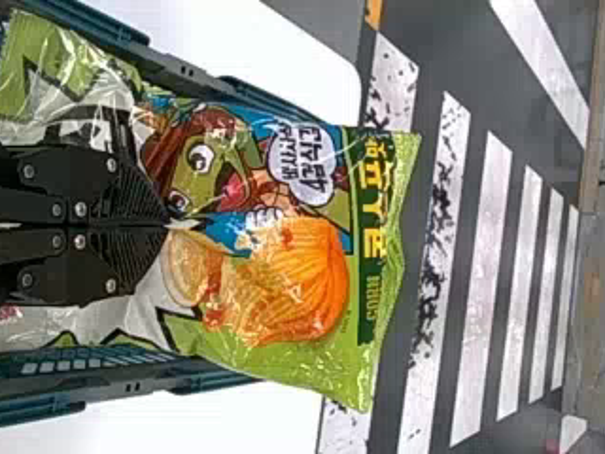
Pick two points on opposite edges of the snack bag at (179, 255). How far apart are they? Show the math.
Real span ≈ 15.3 cm
Opposite edges: (157, 347), (216, 102)
Span in the image = √((216 - 157)² + (347 - 102)²) = 252 px
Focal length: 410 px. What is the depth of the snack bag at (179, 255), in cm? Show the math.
Distance = focal length · real span / span in the image = 410 · 15.3 / 252 = 24.9 cm
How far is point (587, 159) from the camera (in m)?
5.58
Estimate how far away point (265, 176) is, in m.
0.24
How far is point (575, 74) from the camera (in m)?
4.89
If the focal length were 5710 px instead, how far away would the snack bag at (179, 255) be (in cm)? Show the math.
Distance = focal length · real span / span in the image = 5710 · 15.3 / 252 = 346.7 cm
